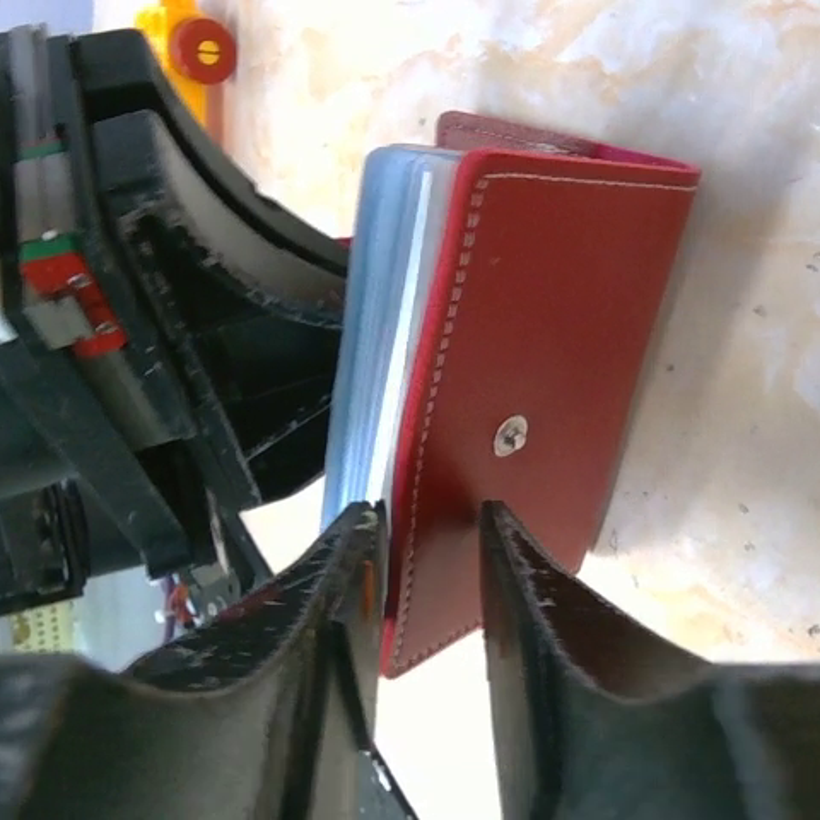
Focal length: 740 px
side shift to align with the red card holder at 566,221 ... 0.025 m to the right.
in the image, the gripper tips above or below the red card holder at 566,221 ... Below.
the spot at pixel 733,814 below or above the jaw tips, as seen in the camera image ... Below.
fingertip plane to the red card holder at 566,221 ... 0.033 m.
